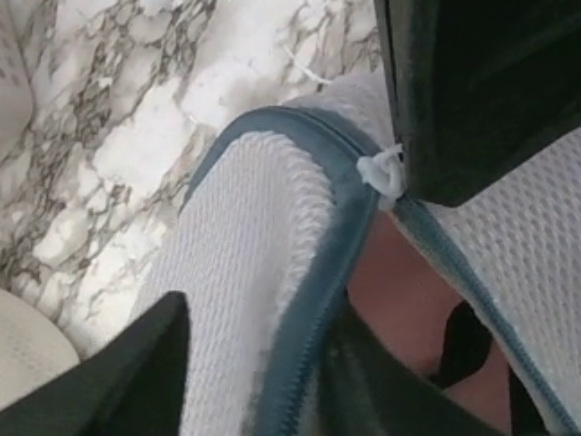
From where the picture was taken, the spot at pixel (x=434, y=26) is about 10.1 cm away.
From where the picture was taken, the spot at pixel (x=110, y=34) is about 39.5 cm away.
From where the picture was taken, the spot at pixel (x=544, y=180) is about 16.3 cm away.
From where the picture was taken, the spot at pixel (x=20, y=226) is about 41.5 cm away.
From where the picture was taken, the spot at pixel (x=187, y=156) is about 37.4 cm away.
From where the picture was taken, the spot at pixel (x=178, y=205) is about 37.5 cm away.
